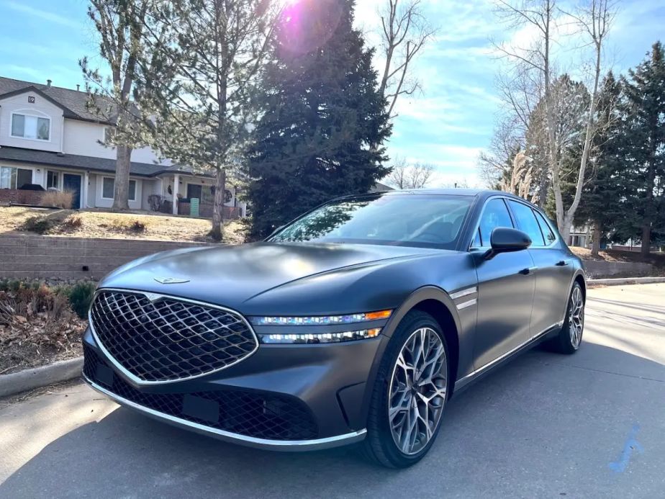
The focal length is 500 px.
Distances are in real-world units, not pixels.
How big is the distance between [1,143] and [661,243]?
111ft

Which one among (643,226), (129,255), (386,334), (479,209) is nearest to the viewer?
(386,334)

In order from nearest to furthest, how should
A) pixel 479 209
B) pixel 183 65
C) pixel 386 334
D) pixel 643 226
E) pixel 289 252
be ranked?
pixel 386 334
pixel 289 252
pixel 479 209
pixel 183 65
pixel 643 226

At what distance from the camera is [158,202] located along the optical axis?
27.8 meters

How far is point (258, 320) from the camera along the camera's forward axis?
2.28 meters

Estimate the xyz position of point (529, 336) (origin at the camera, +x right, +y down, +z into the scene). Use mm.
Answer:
(1686, 746, 4282)

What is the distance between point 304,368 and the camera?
2.25m

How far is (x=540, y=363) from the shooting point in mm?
5138

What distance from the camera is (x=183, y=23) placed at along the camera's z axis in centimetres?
1086

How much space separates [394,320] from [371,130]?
11.5 metres

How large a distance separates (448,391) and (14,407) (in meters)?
2.92

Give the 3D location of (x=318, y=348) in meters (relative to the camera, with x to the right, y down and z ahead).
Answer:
(-0.06, 0.45, 2.28)

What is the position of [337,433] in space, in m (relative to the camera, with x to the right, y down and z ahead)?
(0.03, 0.86, 2.32)

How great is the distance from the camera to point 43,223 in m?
9.86

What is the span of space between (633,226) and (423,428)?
84.1ft

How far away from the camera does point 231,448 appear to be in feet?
9.53

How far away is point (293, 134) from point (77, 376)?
9.26 m

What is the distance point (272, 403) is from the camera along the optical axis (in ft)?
7.45

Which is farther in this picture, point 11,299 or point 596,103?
point 596,103

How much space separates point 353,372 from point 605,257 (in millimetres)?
25932

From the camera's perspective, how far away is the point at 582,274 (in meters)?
5.79

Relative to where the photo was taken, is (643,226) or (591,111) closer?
(591,111)

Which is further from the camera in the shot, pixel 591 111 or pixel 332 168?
pixel 591 111
